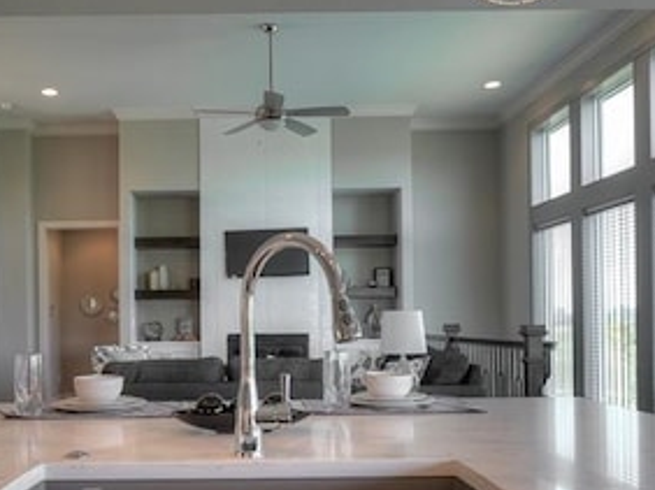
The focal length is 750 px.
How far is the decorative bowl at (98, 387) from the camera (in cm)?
199.5
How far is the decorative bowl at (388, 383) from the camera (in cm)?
205.7
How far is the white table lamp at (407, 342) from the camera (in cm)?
422.7
